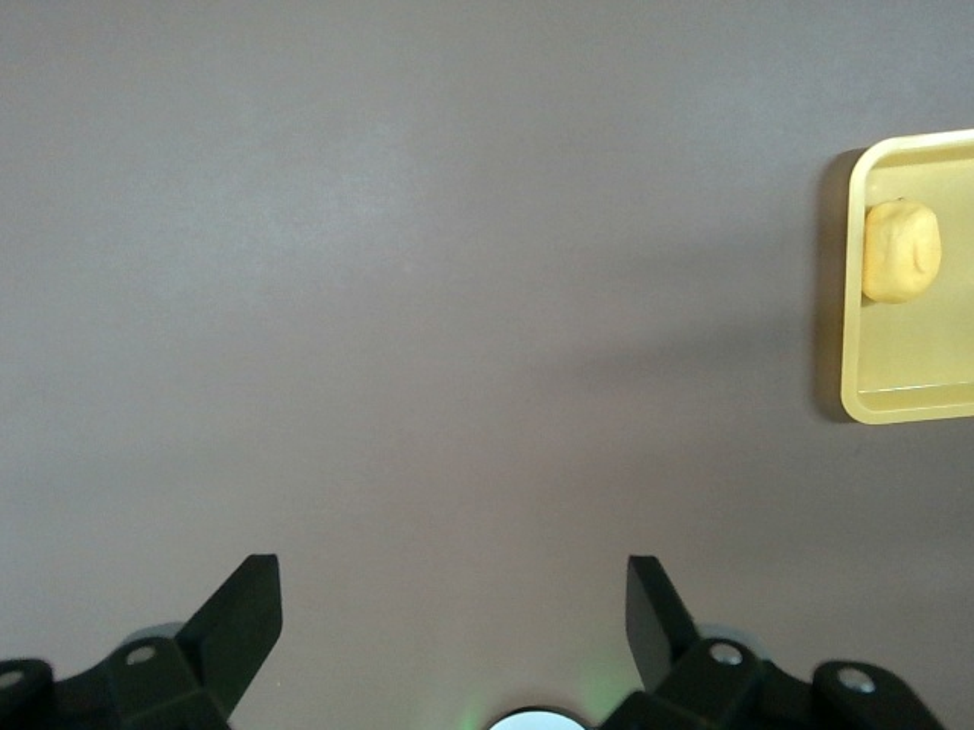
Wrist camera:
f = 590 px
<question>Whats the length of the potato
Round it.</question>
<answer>3 in</answer>
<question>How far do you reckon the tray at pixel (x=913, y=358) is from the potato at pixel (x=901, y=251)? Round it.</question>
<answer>5 in</answer>
